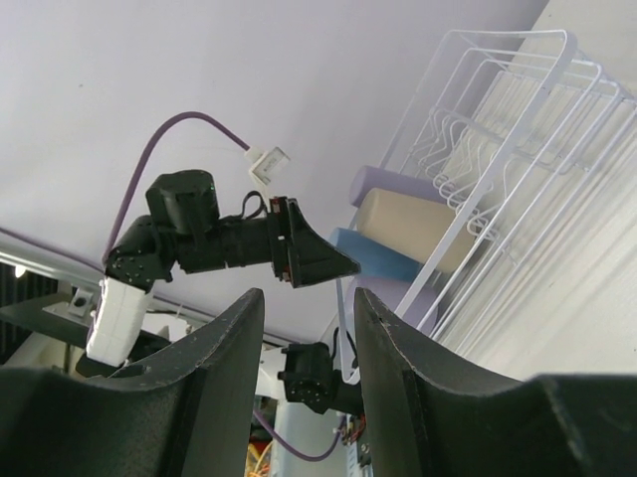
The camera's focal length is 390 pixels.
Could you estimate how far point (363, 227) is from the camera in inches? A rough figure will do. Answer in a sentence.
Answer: The camera is separated from point (363, 227) by 19 inches.
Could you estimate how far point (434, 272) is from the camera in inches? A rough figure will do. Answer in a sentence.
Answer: The camera is separated from point (434, 272) by 23 inches.
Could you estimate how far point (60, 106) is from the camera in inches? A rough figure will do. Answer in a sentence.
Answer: The camera is separated from point (60, 106) by 28 inches.
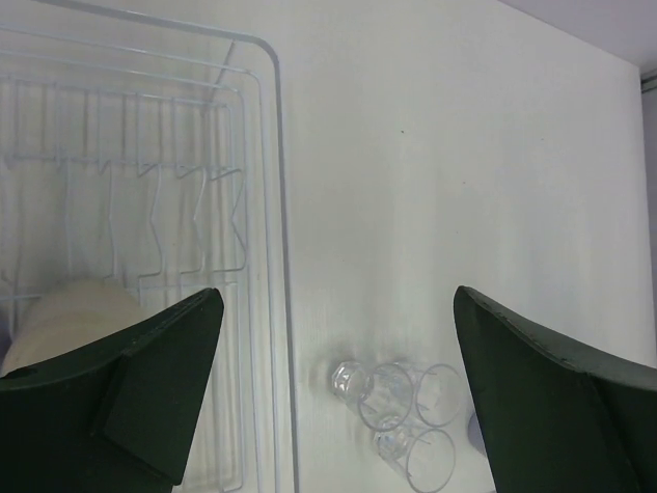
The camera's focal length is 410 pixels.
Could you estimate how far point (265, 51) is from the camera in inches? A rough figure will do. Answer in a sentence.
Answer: The camera is separated from point (265, 51) by 17 inches.
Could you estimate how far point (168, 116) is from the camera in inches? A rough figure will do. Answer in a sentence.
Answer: The camera is separated from point (168, 116) by 15 inches.
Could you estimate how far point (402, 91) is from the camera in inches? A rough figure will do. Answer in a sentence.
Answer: The camera is separated from point (402, 91) by 20 inches.
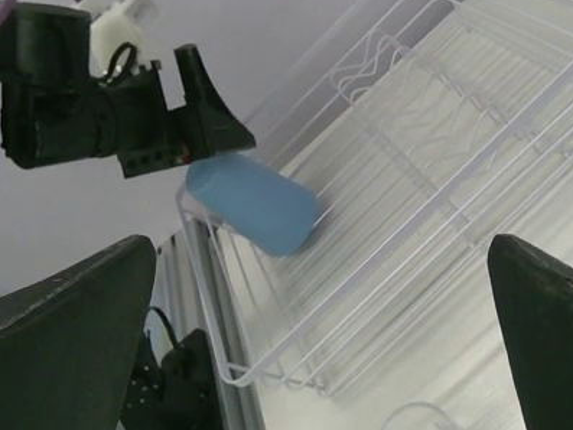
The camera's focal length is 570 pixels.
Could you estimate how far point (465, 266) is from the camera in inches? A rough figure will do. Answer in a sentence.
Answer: The camera is separated from point (465, 266) by 19 inches.
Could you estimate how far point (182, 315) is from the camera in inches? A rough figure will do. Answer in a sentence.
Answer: The camera is separated from point (182, 315) by 30 inches.
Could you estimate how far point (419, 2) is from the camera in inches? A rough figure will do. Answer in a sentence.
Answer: The camera is separated from point (419, 2) by 29 inches.
